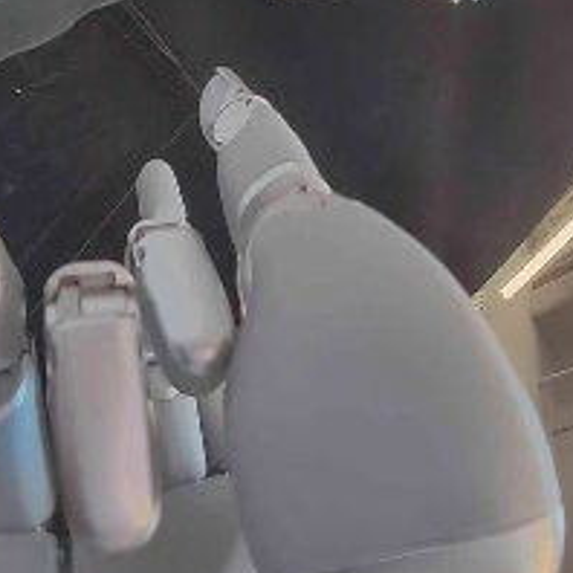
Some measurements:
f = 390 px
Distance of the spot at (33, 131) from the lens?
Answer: 662 mm
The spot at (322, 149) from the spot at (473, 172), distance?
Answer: 423 mm
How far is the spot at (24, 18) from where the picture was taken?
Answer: 227 mm
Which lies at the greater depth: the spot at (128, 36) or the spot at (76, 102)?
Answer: the spot at (128, 36)
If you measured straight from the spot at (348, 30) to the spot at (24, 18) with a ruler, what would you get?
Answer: 766 mm
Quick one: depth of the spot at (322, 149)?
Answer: 1028 mm
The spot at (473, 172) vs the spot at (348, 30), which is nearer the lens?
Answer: the spot at (348, 30)
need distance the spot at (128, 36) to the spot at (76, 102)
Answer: 223 mm
